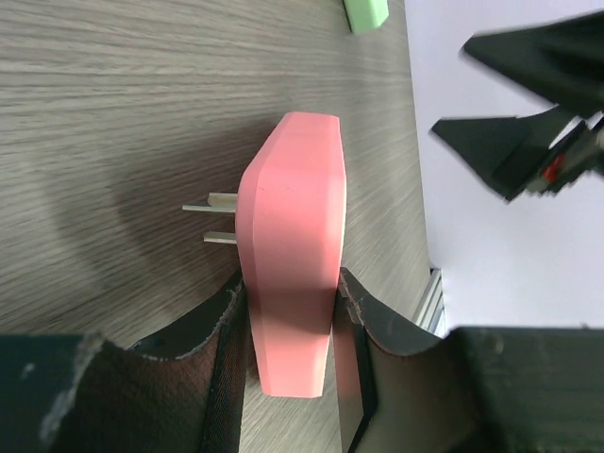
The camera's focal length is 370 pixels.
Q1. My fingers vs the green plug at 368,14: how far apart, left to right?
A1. Just about 2.3 in to the right.

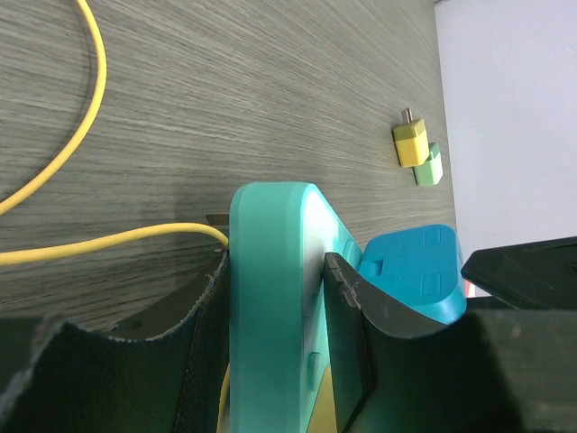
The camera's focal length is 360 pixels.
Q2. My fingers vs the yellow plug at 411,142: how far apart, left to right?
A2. Just about 5.3 in to the right.

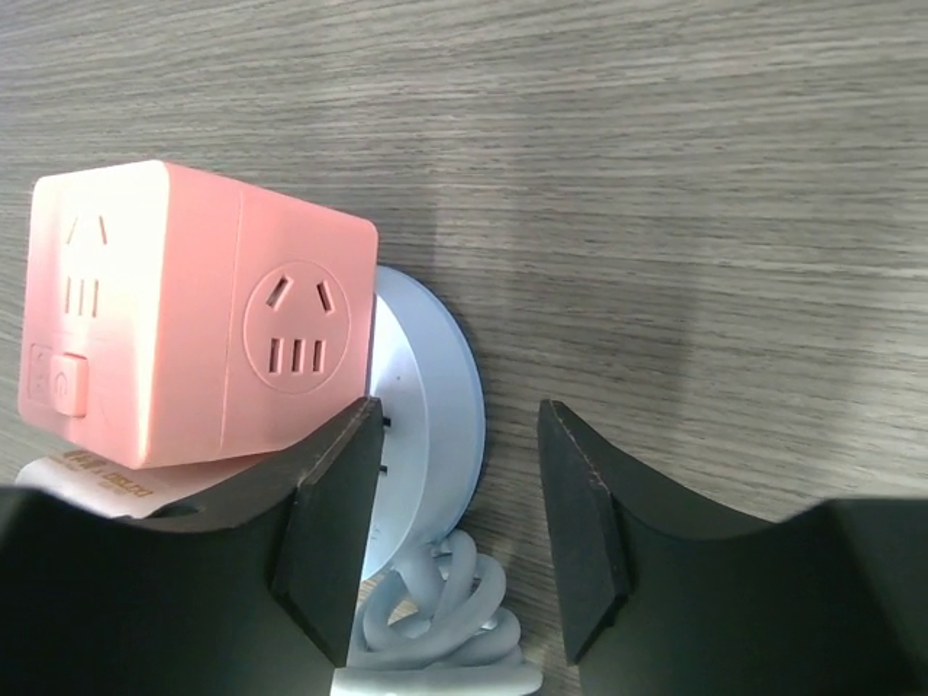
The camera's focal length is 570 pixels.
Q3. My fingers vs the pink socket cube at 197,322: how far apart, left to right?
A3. Just about 1.9 in to the left.

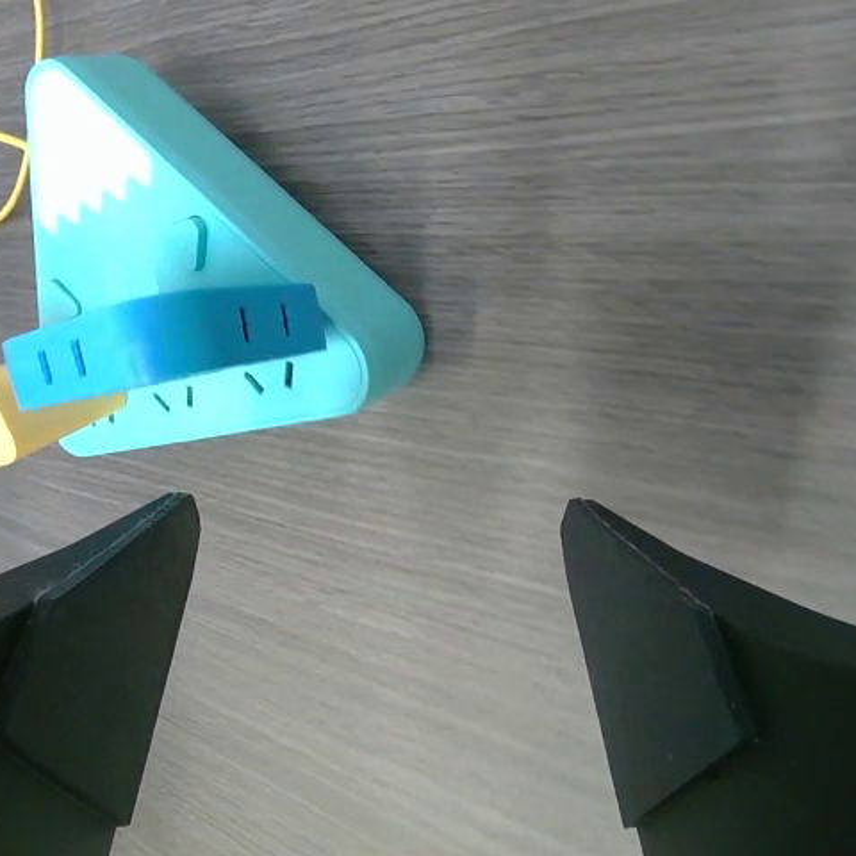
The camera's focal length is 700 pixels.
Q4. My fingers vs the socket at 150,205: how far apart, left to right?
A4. Just about 2.5 in to the left.

